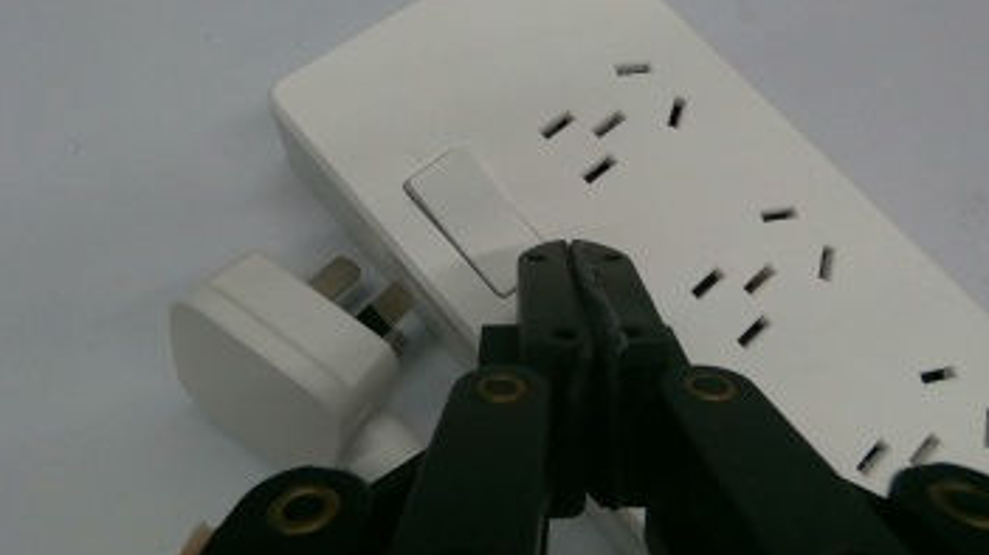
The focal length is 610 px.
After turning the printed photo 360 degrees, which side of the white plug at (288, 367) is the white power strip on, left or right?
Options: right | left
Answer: right
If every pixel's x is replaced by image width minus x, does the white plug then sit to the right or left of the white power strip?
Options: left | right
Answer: right
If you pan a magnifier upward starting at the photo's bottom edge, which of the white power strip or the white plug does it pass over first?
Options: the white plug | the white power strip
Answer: the white plug
